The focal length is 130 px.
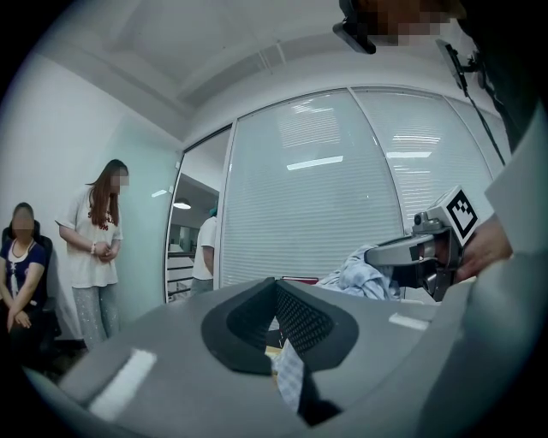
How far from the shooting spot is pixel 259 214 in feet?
2.70

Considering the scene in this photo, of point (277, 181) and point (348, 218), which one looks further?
point (277, 181)

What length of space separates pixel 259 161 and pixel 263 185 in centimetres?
21.1

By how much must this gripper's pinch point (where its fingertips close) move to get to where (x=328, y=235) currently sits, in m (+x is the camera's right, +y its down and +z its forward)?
(0.279, 0.042, 0.537)

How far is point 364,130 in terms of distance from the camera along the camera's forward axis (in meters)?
0.67

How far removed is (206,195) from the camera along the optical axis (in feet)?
7.86

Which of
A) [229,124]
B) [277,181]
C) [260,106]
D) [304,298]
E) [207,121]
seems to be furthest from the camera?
[207,121]

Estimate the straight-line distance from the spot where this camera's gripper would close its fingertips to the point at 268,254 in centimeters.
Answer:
66.1

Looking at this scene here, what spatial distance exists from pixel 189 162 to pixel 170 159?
414 millimetres

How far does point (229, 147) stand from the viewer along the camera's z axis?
1071mm

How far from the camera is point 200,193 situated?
233.6 cm

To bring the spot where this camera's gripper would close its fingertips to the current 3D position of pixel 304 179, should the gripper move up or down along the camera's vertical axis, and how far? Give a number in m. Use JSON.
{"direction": "up", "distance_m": 0.289}

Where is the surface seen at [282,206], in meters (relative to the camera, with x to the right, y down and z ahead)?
(0.050, -0.068, 0.777)

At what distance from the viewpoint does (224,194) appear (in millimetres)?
960

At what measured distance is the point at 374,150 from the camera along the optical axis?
62.5cm

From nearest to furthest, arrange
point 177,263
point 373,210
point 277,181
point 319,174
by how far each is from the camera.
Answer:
1. point 373,210
2. point 319,174
3. point 277,181
4. point 177,263

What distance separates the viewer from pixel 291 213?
747 mm

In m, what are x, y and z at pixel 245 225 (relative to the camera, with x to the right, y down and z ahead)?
(-0.190, 0.051, 0.845)

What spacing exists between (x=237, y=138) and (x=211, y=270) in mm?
1166

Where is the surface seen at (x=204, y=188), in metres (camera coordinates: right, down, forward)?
(-1.238, -0.519, 2.111)

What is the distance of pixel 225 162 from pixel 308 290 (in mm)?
1184

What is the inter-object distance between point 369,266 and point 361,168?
70.9 centimetres

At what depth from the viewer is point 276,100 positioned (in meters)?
0.99

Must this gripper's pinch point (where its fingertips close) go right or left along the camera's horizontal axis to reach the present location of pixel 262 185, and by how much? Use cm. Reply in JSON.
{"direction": "left", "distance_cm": 8.6}

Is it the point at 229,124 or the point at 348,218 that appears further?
the point at 229,124
